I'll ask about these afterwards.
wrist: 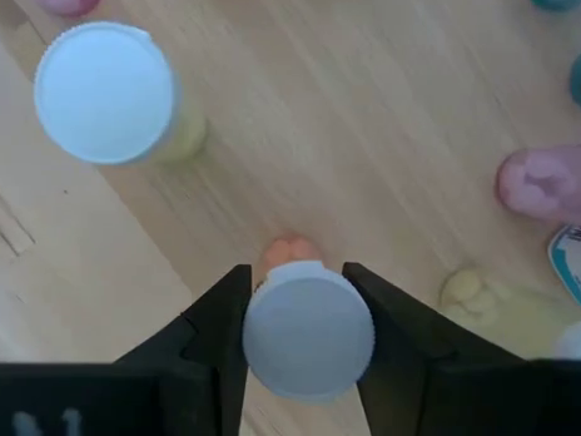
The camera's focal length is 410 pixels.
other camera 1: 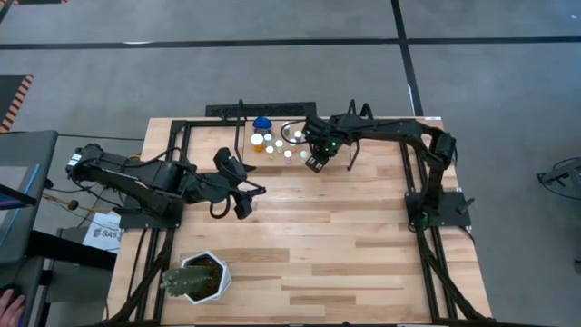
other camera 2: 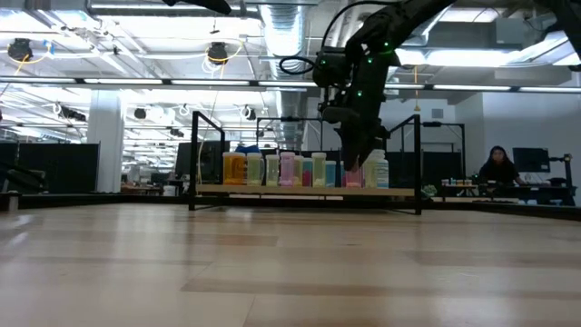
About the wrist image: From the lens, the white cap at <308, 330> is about 3.1 inches away.
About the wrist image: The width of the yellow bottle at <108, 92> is 1.0 inches.
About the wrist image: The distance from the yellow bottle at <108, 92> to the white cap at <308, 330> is 2.3 inches.
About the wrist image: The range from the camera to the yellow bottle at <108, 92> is 3.0 inches.
